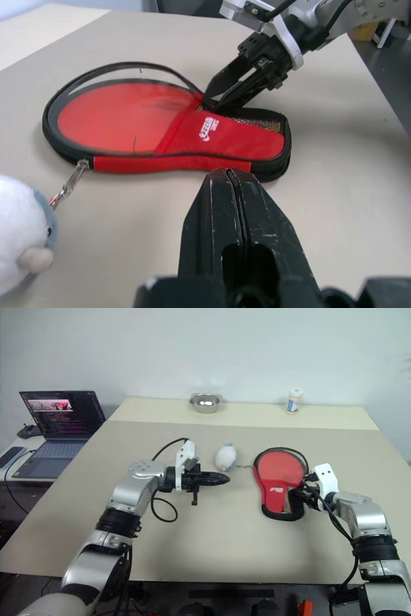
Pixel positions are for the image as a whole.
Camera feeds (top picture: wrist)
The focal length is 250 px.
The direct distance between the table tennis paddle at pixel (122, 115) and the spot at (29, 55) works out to 293 mm.
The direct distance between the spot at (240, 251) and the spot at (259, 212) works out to 12 mm.
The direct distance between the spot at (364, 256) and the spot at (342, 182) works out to 72 mm.
